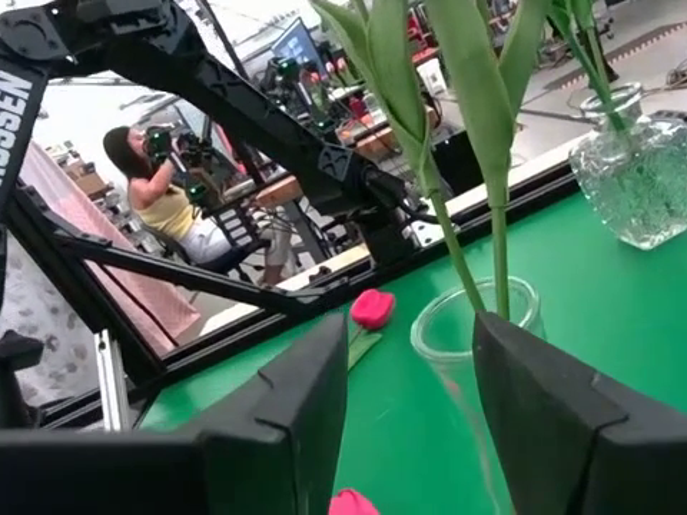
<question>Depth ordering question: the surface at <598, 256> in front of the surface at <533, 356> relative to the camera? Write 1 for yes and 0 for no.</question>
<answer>0</answer>
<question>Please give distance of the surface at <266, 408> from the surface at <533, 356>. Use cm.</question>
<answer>They're about 4.6 cm apart.</answer>
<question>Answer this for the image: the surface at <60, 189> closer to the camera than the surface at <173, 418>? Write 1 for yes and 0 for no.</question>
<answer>0</answer>
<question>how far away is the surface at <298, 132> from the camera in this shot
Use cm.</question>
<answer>That's 49.1 cm.</answer>
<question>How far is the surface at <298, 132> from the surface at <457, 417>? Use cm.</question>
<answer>About 32.3 cm.</answer>
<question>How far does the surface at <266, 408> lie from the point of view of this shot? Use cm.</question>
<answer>It's roughly 6.3 cm from the lens.</answer>
